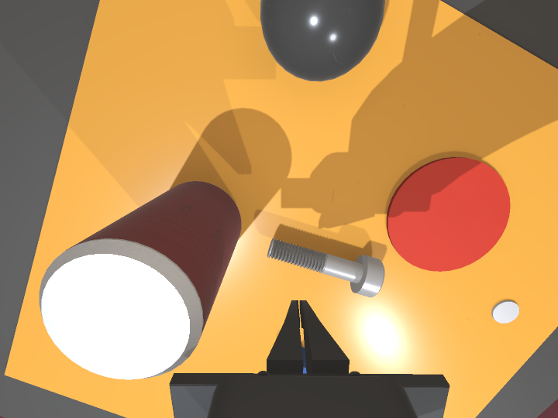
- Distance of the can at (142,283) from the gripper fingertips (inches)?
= 3.8
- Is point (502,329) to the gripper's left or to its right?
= right
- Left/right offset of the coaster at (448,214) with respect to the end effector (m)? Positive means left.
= -0.117
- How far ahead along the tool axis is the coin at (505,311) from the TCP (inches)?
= 2.5
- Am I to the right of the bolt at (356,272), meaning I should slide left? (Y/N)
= N
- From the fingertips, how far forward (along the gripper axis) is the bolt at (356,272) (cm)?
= 4.4
